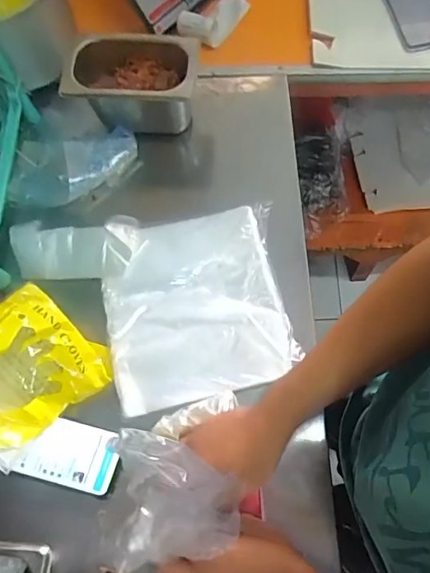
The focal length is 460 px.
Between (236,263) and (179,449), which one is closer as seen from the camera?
(179,449)

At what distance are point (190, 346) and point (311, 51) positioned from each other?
0.563 meters

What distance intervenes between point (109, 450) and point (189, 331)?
0.176 metres

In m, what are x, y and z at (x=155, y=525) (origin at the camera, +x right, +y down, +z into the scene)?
(-0.048, 0.200, 0.369)

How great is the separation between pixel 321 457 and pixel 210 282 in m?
0.268

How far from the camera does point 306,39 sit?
2.703 ft

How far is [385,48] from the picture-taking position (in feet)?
2.799

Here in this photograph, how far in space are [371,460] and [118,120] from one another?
0.600 metres

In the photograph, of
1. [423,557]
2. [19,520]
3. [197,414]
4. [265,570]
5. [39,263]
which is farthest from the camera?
[39,263]

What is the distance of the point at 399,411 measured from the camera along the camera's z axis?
0.378m

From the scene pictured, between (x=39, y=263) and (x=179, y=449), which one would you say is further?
(x=39, y=263)

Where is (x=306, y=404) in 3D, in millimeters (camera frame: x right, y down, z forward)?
(86, 112, 411)

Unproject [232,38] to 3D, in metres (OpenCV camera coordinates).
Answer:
(0.037, -0.408, 0.829)

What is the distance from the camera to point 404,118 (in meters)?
1.320

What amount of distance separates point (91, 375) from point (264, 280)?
247mm

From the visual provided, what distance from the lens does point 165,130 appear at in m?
0.751

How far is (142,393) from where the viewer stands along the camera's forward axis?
574mm

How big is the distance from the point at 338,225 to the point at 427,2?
2.015 ft

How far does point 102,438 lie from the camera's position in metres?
0.563

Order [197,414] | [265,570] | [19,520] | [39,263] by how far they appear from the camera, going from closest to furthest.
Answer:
[265,570] < [197,414] < [19,520] < [39,263]

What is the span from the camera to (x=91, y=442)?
56.3cm

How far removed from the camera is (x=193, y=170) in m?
0.823
